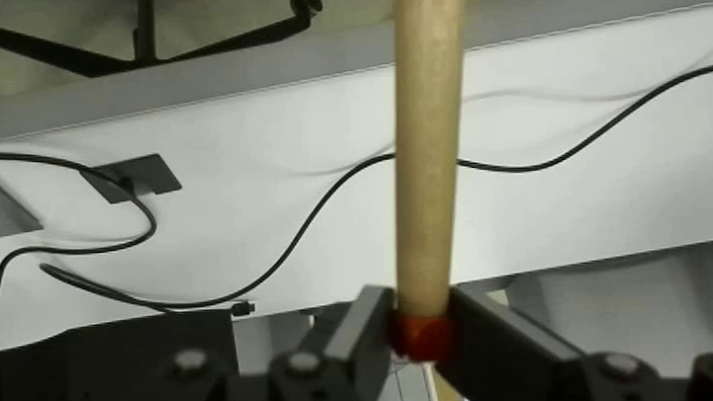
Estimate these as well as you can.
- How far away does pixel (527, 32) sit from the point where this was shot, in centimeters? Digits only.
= 57.6
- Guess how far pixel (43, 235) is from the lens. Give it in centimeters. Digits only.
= 74.6
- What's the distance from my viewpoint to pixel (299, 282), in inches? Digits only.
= 40.3
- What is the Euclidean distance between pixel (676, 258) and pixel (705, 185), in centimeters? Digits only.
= 58.6
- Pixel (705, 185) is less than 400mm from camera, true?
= Nope
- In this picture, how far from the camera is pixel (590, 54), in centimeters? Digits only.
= 61.6
